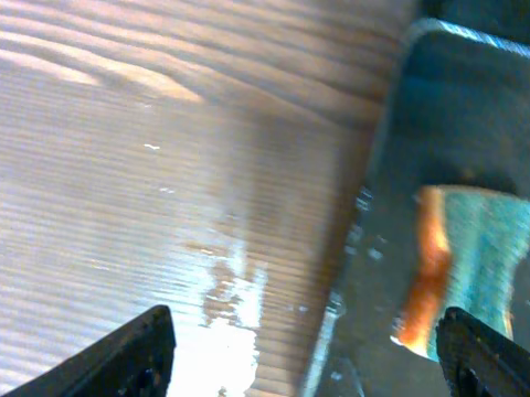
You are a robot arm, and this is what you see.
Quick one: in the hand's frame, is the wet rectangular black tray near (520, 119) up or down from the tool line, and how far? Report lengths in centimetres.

2.2 cm up

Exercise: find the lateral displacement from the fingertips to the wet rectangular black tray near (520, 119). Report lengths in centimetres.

12.6 cm to the right

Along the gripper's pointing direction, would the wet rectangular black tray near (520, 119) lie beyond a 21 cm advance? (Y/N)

N

